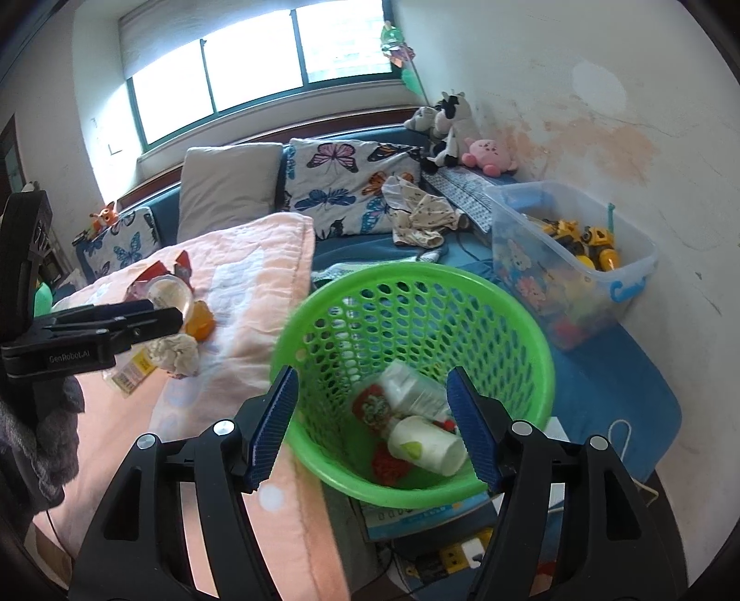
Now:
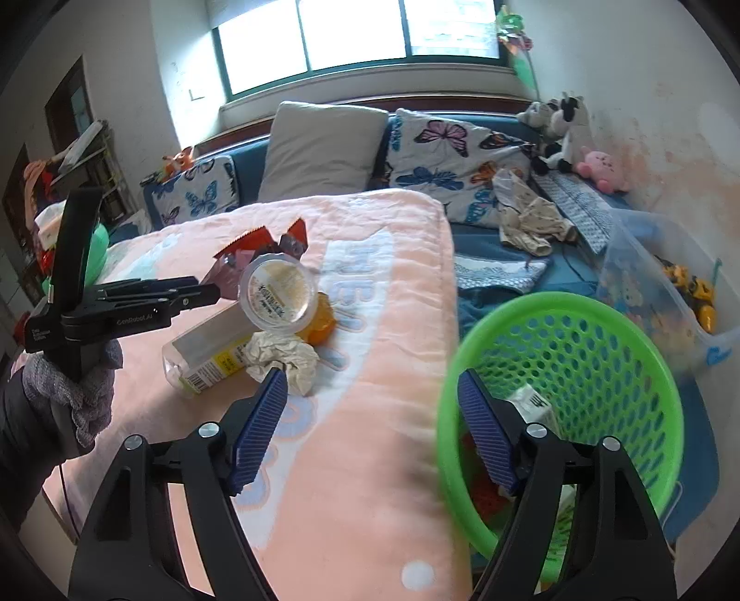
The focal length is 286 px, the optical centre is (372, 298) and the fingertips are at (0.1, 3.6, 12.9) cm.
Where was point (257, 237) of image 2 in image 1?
[155, 269]
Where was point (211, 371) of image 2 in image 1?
[133, 371]
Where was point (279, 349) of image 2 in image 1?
[169, 340]
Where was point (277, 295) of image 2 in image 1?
[167, 304]
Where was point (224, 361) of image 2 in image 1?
[141, 361]
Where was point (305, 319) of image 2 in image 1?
[186, 319]
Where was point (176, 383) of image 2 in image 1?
[113, 385]
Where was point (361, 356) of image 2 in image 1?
[230, 341]
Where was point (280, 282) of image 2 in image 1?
[167, 294]
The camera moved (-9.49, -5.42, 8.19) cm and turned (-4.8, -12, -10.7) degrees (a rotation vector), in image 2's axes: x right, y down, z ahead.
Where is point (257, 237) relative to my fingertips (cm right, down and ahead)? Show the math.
Match in image 1: (155, 269)
Lens distortion: too large to triangulate
Estimated depth ≈ 27.0 cm
Right of the camera ≈ -11.7 cm
Down from the camera ≈ -6.2 cm
From the fingertips = (right, down, depth) − fingertips = (-11.7, -6.2, 27.0) − (0.1, 3.6, 12.9) = (-11.8, -9.8, 14.1) cm
Between the fingers? no
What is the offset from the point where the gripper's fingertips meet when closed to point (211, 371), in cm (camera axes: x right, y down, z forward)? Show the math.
Match in image 1: (133, 371)
Lens distortion: large, but it has little effect on this depth
Without the rotation = (133, 371) rotated by (4.8, 12, 10.7) degrees = (217, 304)
Parallax in y = 304 − 371 = -67 px
Pixels from centre = 304 − 298 = 6 px
Depth = (focal length × move down − pixels from centre × move ahead) ÷ parallax = (286 × (-5.42) − 6 × 8.19) ÷ (-67) = (-1550.12 − 49.14) ÷ (-67) = -1599.26 ÷ (-67) = 23.9 cm
Right of the camera ≈ -15.6 cm
Down from the camera ≈ 7.2 cm
From the fingertips = (right, down, depth) − fingertips = (-15.6, 7.2, 23.9) − (0.1, 3.6, 12.9) = (-15.7, 3.6, 11.0) cm
Between the fingers? no
